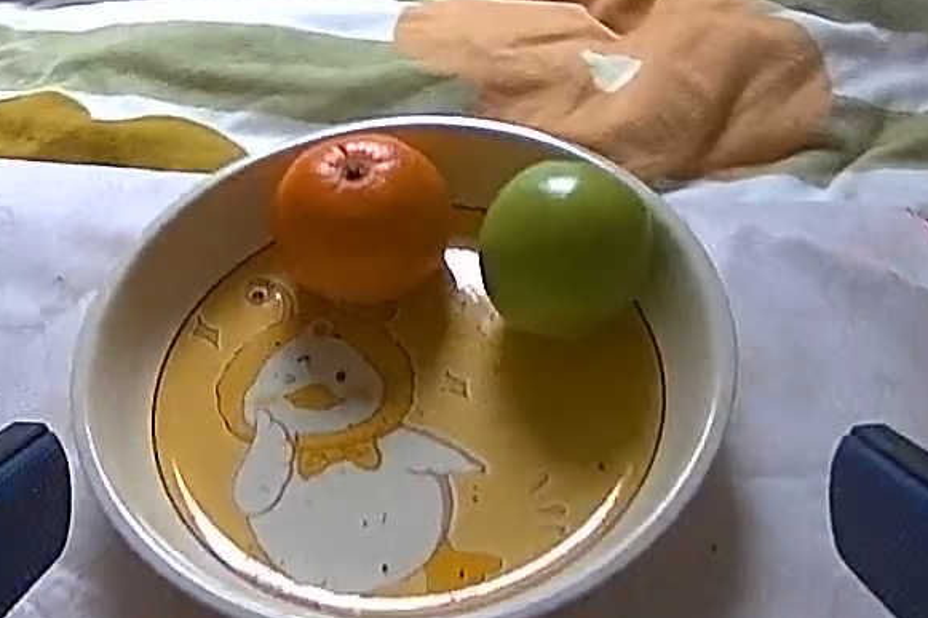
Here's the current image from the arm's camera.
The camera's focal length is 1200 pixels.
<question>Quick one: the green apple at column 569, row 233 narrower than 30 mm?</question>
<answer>No.</answer>
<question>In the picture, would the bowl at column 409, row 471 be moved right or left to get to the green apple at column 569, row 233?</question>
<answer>Right.</answer>
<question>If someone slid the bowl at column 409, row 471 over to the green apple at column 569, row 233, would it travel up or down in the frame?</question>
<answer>Up.</answer>
